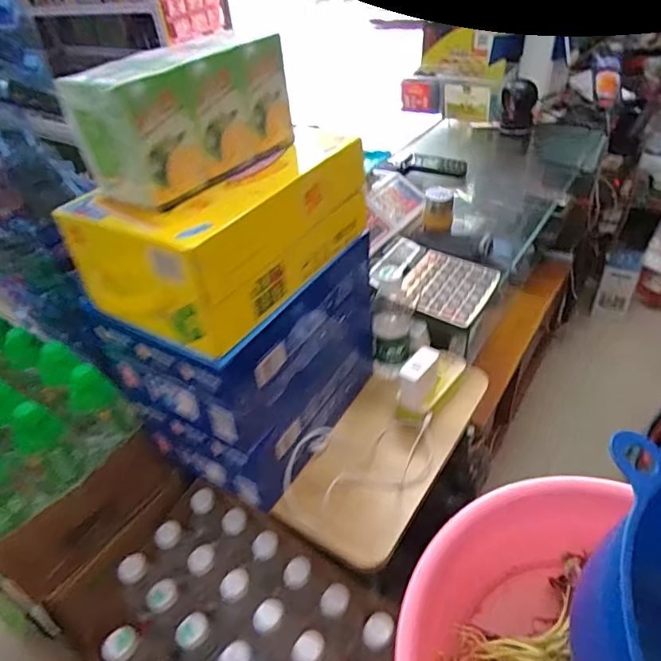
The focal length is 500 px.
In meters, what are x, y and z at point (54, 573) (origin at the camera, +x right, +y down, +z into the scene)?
(-0.348, 0.307, 0.625)

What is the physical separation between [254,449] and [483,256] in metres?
0.513

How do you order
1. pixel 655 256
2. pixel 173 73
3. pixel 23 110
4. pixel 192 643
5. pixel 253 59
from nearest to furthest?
pixel 173 73 < pixel 253 59 < pixel 23 110 < pixel 192 643 < pixel 655 256

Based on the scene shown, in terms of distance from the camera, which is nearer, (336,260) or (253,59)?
(253,59)

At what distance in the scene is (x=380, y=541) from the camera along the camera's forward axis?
57.9 centimetres

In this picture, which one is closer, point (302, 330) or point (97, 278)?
point (97, 278)

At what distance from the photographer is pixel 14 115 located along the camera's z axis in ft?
1.683

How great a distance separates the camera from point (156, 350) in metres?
0.514

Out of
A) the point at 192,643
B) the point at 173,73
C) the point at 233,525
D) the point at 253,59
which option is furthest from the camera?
the point at 233,525

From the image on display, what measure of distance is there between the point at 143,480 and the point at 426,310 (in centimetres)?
48.3

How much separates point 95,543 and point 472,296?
644 mm

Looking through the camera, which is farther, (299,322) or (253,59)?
(299,322)

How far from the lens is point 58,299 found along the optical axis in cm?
79.0

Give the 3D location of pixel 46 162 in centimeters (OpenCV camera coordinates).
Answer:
(-31.6, -18.7, 55.1)

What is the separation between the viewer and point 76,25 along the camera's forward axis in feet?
6.714

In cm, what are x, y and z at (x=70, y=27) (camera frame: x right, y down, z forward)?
(-108.7, -126.6, 206.9)

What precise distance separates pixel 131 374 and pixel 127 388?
51 millimetres

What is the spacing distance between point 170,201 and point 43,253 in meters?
0.308

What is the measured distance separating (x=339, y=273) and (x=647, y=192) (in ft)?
5.870

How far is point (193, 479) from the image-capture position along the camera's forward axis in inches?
31.47

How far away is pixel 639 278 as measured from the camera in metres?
1.984

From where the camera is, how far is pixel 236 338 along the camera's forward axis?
46.2 cm

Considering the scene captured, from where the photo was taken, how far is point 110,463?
0.649 metres
